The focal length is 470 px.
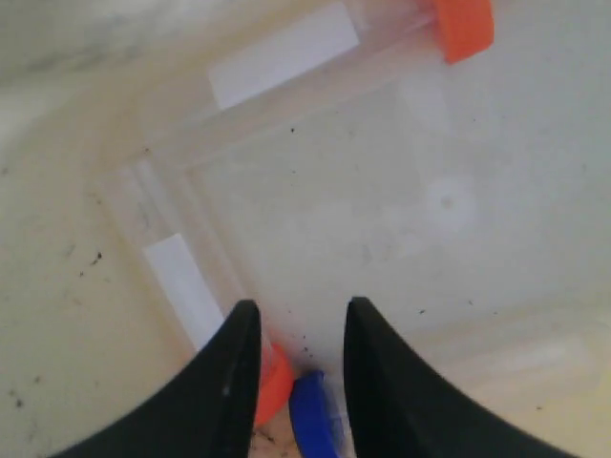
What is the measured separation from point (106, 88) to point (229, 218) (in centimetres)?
5.9

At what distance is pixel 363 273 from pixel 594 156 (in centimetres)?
8.4

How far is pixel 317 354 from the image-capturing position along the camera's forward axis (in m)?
0.18

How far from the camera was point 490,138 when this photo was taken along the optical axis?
0.15 metres

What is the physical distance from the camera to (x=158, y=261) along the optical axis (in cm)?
16.9

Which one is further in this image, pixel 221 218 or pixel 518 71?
pixel 221 218

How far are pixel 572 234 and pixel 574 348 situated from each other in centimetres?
4.3

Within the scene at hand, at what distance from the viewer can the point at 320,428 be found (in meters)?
0.17

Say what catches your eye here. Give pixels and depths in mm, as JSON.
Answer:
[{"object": "capped tubes", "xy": [181, 277], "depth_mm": 164}, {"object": "blue cap", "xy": [310, 425], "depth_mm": 169}]

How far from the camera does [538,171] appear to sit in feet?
0.50

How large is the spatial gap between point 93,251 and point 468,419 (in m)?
0.13

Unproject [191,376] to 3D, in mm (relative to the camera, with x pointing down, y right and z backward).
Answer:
(28, -19, -80)

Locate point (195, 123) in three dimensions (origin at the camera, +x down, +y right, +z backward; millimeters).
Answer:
(-29, -37, -161)

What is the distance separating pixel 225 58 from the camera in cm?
15.2

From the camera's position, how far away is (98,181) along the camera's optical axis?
0.542 feet

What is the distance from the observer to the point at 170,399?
0.240 feet

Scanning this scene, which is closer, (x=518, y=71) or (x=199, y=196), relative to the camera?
(x=518, y=71)
